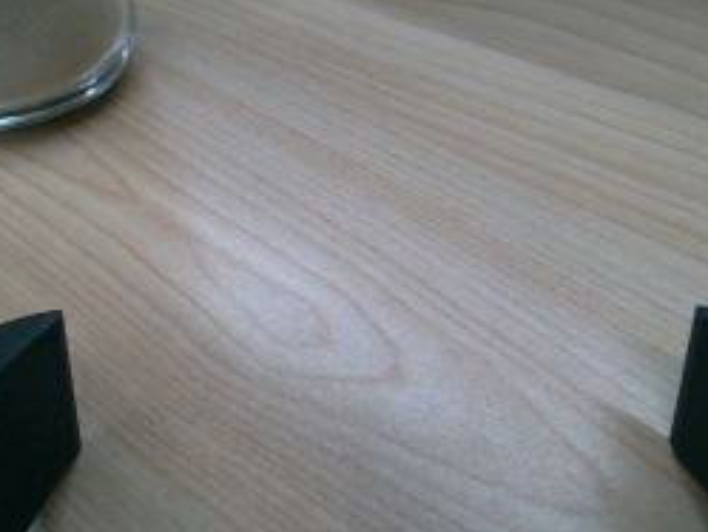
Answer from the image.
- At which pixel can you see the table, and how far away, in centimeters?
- <396, 300>, 14.2 centimetres
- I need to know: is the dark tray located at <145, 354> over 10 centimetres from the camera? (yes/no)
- I'd need a view that shows the dark tray, and this one doesn't.
